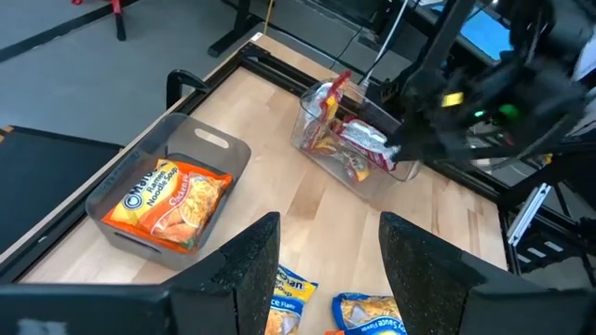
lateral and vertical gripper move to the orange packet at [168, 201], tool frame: 0.188 meters to the left, 0.120 meters down
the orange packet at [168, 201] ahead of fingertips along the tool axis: 0.265 meters
